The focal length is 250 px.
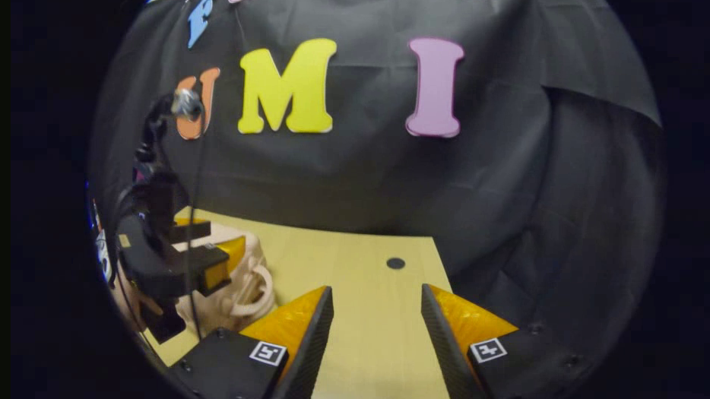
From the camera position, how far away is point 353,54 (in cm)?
64.5

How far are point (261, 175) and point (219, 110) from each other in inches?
13.31

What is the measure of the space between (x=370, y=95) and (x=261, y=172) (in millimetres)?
481

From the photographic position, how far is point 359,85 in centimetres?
68.2

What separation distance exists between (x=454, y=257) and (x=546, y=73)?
0.856 metres

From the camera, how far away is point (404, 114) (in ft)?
2.285

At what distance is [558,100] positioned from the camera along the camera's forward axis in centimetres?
59.1

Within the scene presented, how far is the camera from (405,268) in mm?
700

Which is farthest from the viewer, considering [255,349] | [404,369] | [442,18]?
[442,18]

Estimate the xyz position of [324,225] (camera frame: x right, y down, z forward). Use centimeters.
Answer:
(-10.9, 10.4, 89.8)

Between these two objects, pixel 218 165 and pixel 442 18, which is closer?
pixel 442 18

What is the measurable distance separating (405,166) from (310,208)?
0.370 metres

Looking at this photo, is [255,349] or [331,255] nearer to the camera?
[255,349]

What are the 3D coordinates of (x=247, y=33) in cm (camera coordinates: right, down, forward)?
(-40.4, -67.8, 65.1)

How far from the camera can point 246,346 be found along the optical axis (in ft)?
0.241

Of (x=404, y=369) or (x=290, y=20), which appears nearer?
(x=404, y=369)

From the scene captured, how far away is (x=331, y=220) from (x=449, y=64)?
0.707m

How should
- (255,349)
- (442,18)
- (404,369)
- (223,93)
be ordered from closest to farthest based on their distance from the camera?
(255,349), (404,369), (442,18), (223,93)

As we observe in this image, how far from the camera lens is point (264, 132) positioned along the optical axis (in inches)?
31.26

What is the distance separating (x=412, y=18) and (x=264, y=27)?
504mm

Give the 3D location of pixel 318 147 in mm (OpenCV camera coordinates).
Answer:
(-119, -191, 780)

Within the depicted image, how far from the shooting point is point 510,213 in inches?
30.87

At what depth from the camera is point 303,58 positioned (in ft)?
2.194
